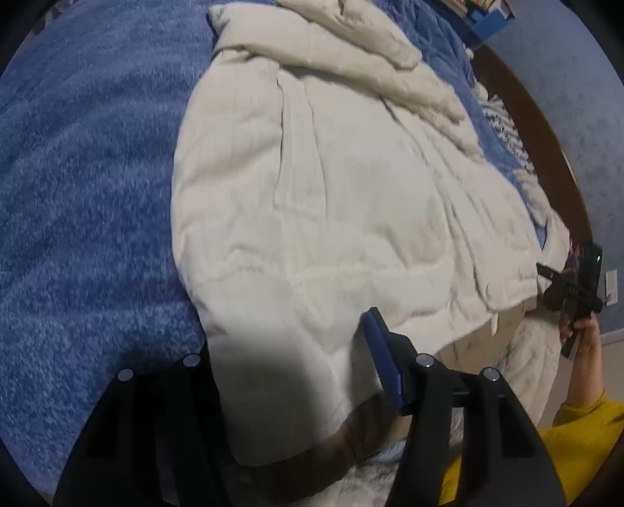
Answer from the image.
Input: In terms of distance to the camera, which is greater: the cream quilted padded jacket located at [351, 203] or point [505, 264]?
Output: point [505, 264]
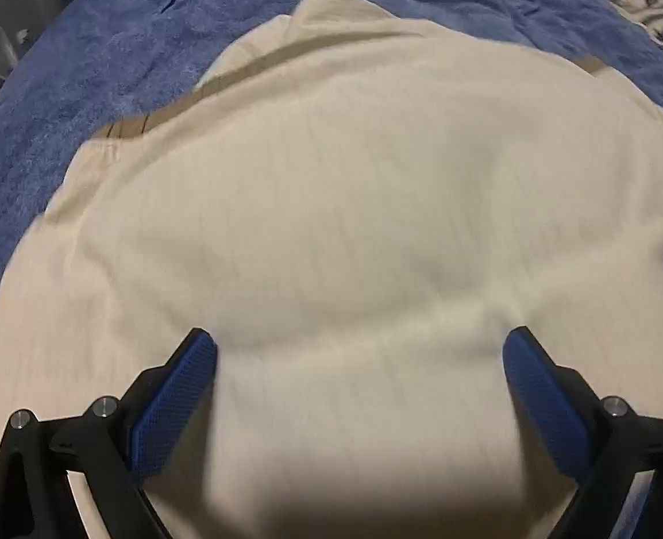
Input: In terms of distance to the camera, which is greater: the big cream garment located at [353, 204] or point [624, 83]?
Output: point [624, 83]
